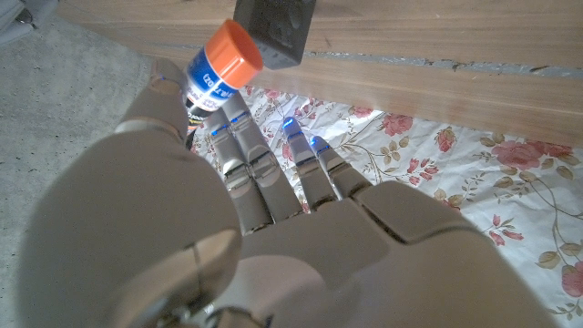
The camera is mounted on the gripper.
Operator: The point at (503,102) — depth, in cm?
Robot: 25.9
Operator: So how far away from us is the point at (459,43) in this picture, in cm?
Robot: 18.0
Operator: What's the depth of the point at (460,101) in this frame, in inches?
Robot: 11.6
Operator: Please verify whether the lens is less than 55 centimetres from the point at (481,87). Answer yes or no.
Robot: Yes.
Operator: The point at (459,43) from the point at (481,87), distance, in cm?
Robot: 10.0
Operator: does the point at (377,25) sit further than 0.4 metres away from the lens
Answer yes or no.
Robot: No.
